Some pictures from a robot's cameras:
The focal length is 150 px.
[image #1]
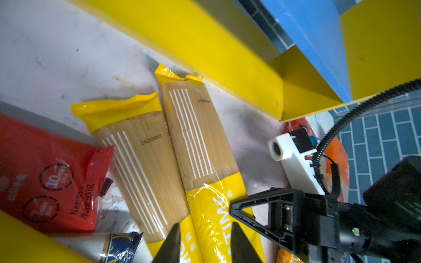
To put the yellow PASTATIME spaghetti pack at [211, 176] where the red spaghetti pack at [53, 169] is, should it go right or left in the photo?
left
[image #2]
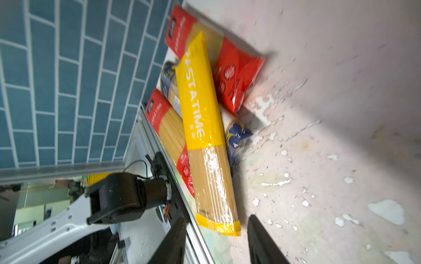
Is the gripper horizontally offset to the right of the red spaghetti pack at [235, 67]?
no
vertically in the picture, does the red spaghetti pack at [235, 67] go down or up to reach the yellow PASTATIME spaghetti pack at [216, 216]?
down
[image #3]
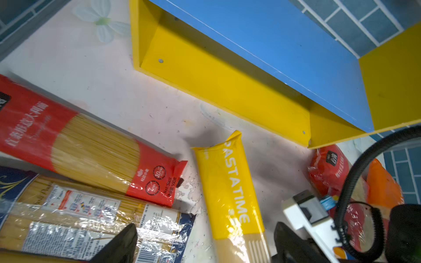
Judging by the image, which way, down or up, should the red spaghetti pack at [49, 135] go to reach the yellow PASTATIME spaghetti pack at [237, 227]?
down
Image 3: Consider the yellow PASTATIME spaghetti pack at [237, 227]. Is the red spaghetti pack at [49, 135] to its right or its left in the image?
left
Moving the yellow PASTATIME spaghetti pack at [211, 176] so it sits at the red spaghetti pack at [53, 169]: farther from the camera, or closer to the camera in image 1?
closer
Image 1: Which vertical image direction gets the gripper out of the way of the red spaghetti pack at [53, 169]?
down
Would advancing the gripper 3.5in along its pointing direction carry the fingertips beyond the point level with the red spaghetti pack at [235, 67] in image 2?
no
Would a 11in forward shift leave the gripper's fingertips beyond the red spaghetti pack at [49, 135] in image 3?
yes
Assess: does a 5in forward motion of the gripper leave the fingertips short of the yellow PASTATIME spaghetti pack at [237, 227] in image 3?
no
